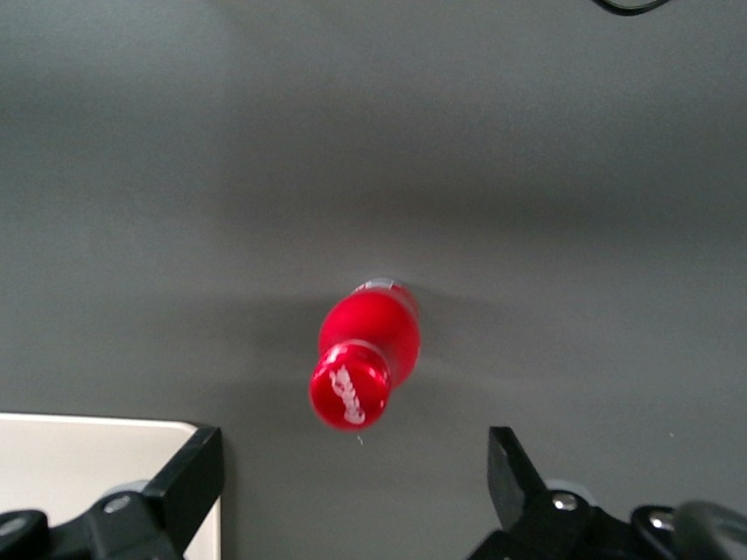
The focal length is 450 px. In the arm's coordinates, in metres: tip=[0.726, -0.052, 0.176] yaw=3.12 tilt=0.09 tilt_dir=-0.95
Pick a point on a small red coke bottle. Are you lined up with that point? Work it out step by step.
Small red coke bottle: pixel (369, 335)
Going straight down, the gripper lands at: (351, 430)
Offset right in the picture ≈ 0.004 m
Offset up in the picture ≈ 0.029 m
Picture right, in the arm's axes = (cos(yaw), sin(yaw)) = (cos(3.12), sin(3.12)) = (-1.000, 0.022)
Picture up, in the arm's axes = (-sin(yaw), cos(yaw)) = (-0.022, -1.000)
Move = offset right · picture right + offset up · picture up = 0.004 · (-1.000, 0.022) + 0.029 · (-0.022, -1.000) = (-0.005, -0.029) m
Goal = tip + move = (0.726, -0.052) + (-0.005, -0.029) = (0.721, -0.081) m
Length of the move = √((-0.005)² + (-0.029)²) = 0.029 m
Lined up (within 0.02 m)? 0.029 ≥ 0.02, so no
